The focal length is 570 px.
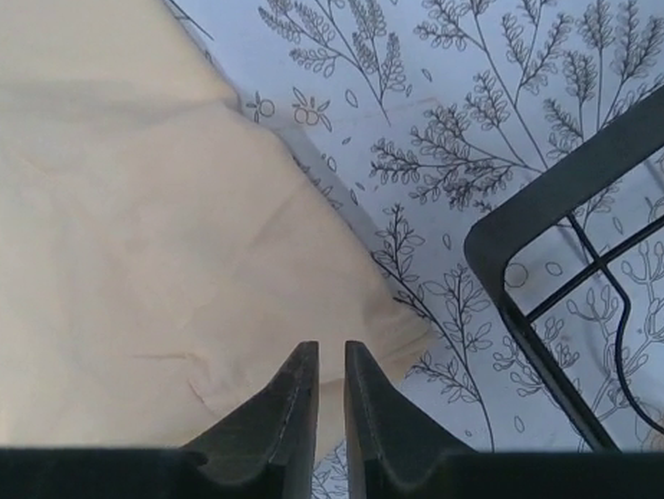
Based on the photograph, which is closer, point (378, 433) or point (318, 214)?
point (378, 433)

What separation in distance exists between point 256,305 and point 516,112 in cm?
11.4

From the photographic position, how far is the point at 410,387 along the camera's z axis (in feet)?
0.710

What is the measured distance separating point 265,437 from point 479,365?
0.480ft

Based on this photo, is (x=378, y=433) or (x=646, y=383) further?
(x=646, y=383)

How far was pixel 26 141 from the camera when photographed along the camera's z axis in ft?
0.711

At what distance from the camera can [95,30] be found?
0.680ft

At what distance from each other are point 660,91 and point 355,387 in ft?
0.430

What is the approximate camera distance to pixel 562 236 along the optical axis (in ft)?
0.659

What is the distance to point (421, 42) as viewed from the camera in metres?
0.196

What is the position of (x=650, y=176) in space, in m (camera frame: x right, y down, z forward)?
(0.110, -0.025, 0.194)

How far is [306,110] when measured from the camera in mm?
204

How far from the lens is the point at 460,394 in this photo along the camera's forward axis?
215 millimetres

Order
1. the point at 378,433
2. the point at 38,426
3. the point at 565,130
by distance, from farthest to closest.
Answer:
1. the point at 38,426
2. the point at 565,130
3. the point at 378,433

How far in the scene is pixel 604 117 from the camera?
19.3cm

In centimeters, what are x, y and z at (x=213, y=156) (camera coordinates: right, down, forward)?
(-4.0, -3.1, 19.4)

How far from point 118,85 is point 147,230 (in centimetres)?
5.5

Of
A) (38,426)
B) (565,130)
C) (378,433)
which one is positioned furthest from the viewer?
(38,426)

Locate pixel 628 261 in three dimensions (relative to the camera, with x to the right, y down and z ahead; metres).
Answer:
(0.106, 0.004, 0.199)

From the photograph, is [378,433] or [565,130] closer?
[378,433]

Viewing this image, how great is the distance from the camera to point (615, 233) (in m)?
0.199

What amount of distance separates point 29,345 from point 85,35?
125 millimetres

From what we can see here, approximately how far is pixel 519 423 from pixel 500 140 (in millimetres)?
107
